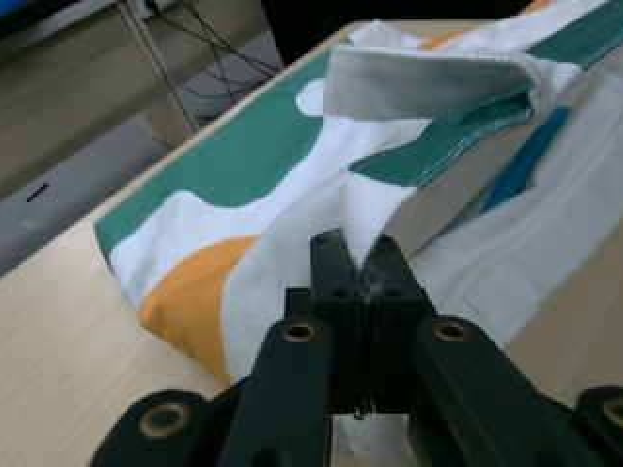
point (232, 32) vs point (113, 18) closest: point (113, 18)
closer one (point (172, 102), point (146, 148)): point (172, 102)
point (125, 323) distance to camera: 1 foot
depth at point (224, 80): 7 feet
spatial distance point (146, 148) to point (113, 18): 3 feet
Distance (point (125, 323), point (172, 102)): 6 feet
